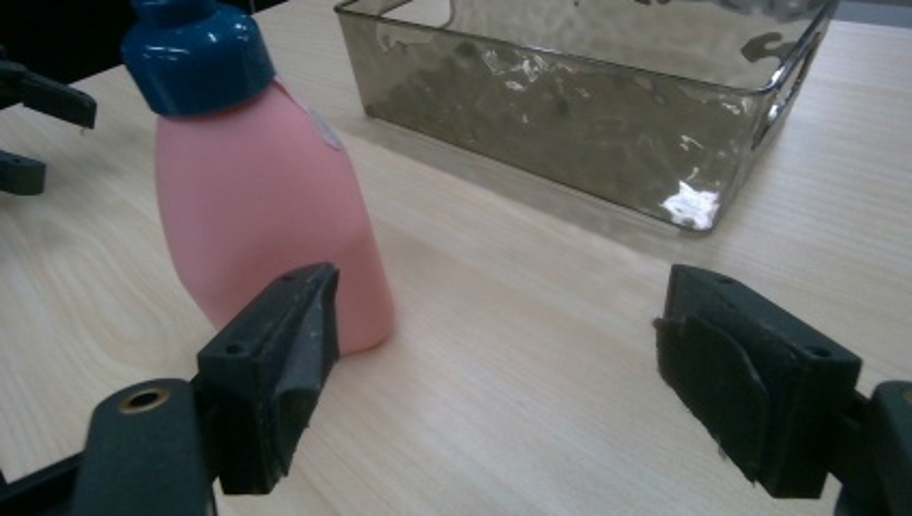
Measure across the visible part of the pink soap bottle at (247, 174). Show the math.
Physical size ≈ 5.9 cm
Edge pixels: (159, 200), (341, 147)
Size in the image = √((341 − 159)² + (200 − 147)²) = 190 px
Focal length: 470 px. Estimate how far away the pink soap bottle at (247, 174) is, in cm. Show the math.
Depth = focal length × physical size ÷ size in the image = 470 × 5.9 ÷ 190 = 14.6 cm
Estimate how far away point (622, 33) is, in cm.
34.6
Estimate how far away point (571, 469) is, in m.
0.163
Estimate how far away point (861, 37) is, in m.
0.374
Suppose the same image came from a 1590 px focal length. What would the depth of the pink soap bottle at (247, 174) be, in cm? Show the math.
Depth = focal length × physical size ÷ size in the image = 1590 × 5.9 ÷ 190 = 49.4 cm
